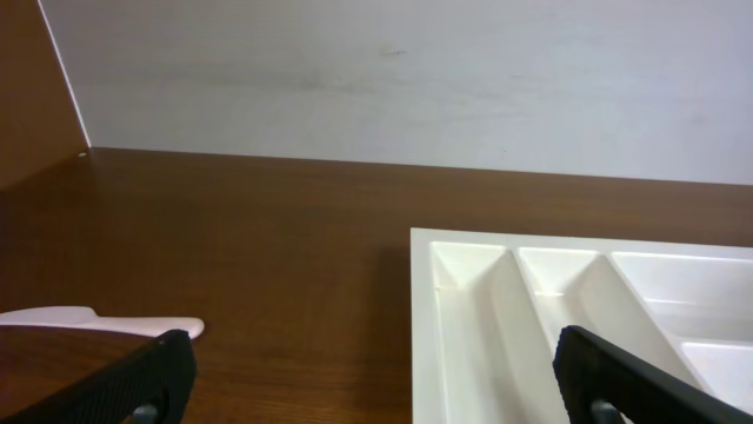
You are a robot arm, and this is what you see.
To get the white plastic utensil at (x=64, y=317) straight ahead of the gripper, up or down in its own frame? The gripper should go down.
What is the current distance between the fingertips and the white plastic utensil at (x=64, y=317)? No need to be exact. My estimate: 14 in.
